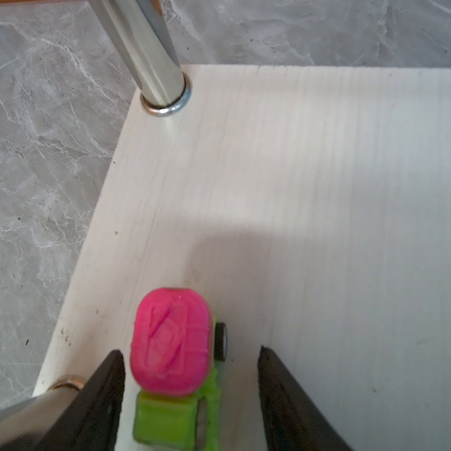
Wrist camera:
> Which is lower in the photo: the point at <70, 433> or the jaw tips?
the point at <70, 433>
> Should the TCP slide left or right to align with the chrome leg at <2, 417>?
left
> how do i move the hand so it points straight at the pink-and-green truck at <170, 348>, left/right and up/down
left 7 millimetres; up 22 millimetres
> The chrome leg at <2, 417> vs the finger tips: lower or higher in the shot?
lower
